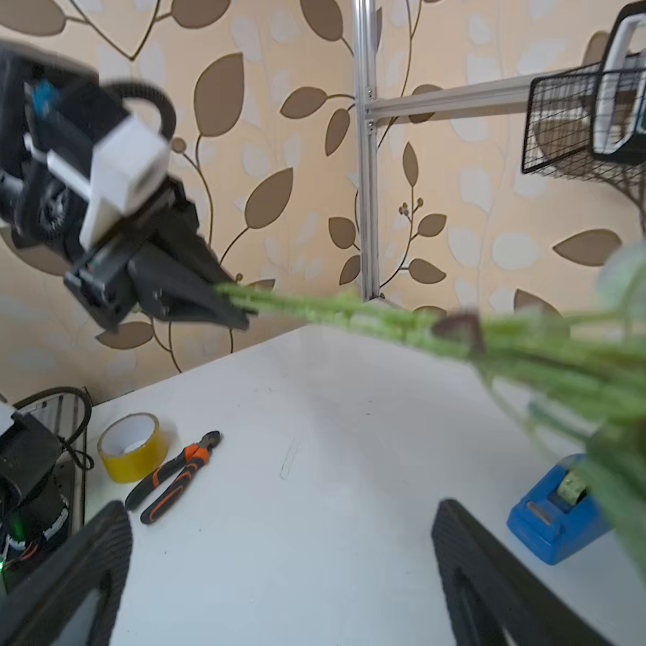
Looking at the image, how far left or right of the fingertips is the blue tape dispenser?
Right: 276 mm.

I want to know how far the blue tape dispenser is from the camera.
364 mm.

